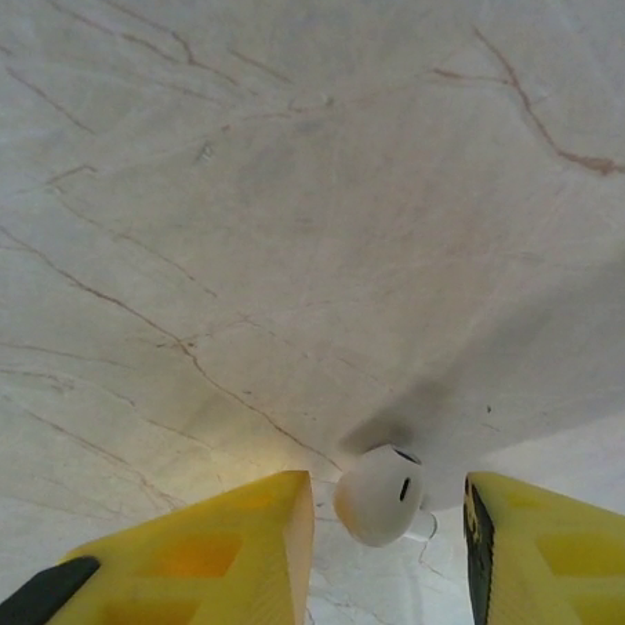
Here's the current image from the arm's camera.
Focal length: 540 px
> What's the distance from my viewpoint to the white earbud near 378,494?
1) 8.6cm 2) 2.5cm 3) 4.7cm
1) 8.6cm
> How wide is the white earbud near 378,494, for grasping purposes (centimetres)?
1.5cm
